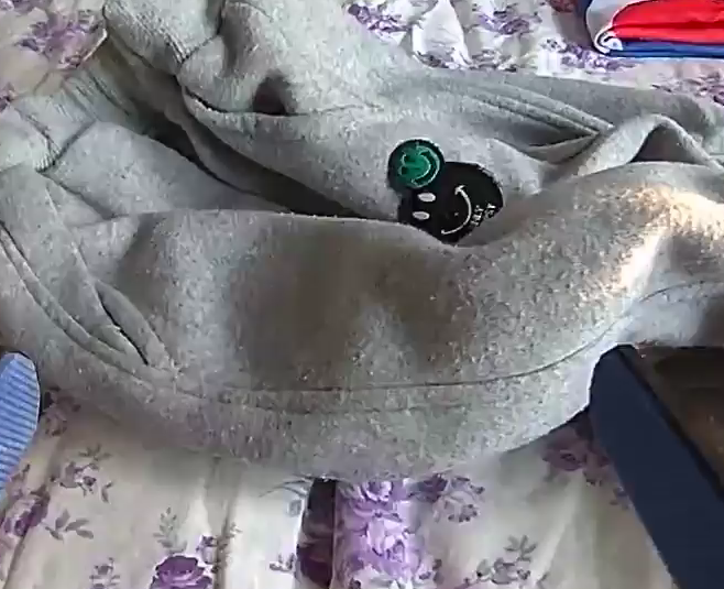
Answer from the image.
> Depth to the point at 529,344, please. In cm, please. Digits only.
16.5
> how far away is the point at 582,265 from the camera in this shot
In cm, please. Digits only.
15.8
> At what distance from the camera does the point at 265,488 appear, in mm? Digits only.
210
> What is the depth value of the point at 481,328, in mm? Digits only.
165
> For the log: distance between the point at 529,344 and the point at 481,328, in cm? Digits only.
1.3
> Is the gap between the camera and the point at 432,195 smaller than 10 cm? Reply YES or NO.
NO.
